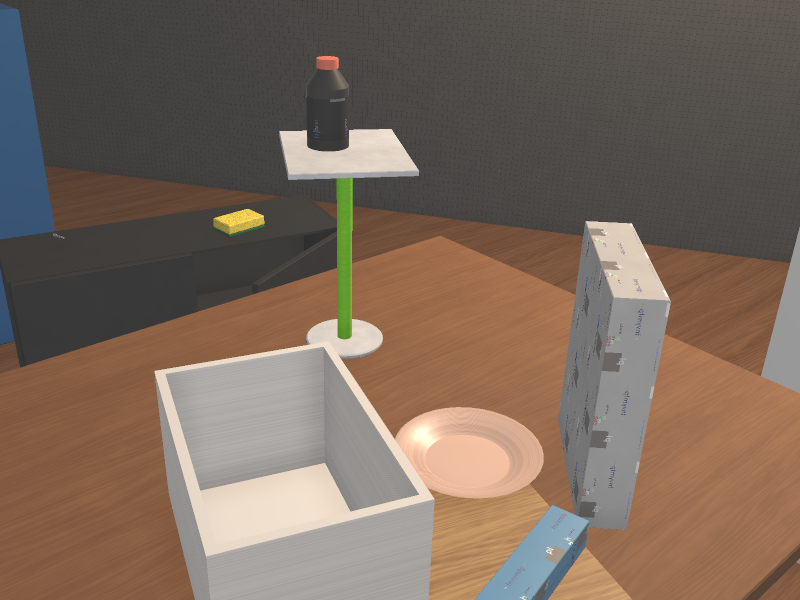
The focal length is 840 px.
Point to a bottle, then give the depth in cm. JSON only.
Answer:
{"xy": [327, 107], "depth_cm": 115.6}

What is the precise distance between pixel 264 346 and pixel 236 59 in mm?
2642

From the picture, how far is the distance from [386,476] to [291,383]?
0.206 m

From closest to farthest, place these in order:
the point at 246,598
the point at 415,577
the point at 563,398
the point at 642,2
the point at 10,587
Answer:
the point at 246,598, the point at 415,577, the point at 10,587, the point at 563,398, the point at 642,2

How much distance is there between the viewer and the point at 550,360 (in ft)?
4.253

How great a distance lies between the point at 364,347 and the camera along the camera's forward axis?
1299 millimetres

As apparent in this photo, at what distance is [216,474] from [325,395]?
0.159 meters

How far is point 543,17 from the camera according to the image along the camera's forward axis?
3.220 meters

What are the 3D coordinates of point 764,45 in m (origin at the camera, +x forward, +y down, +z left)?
(3.047, -0.927, -1.327)

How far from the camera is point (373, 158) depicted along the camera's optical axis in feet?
3.808

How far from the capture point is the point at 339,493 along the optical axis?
0.995m

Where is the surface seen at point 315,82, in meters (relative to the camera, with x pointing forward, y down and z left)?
(1.151, -0.299, 0.116)

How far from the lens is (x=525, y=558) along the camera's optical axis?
85.8cm

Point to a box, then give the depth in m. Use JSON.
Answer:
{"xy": [610, 371], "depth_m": 0.866}

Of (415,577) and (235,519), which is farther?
(235,519)

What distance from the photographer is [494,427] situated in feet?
3.641

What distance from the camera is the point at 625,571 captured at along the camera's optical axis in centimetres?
90.0

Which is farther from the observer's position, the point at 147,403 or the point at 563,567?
the point at 147,403

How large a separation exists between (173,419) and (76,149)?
142.52 inches
